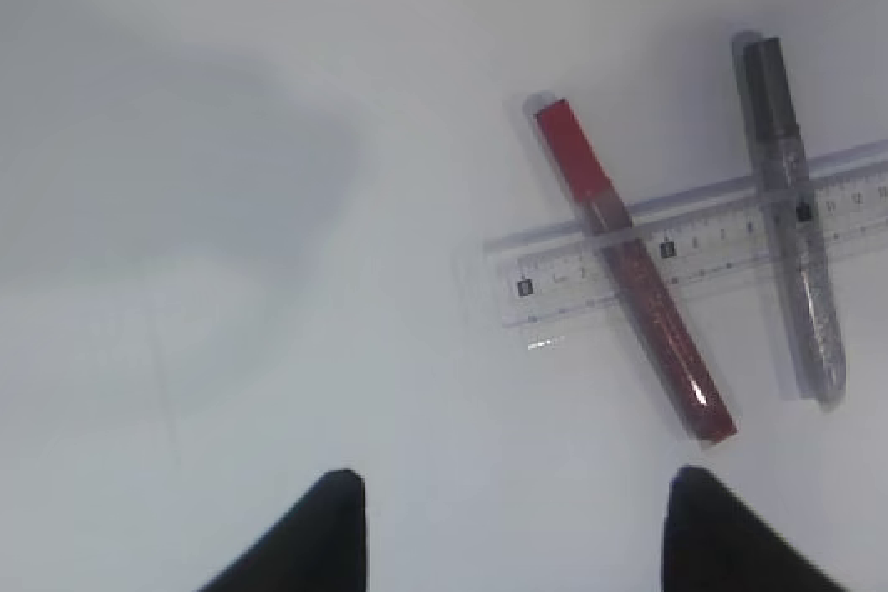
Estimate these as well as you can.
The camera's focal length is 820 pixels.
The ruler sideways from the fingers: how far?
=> 2.7 in to the right.
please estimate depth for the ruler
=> About 11.1 in.
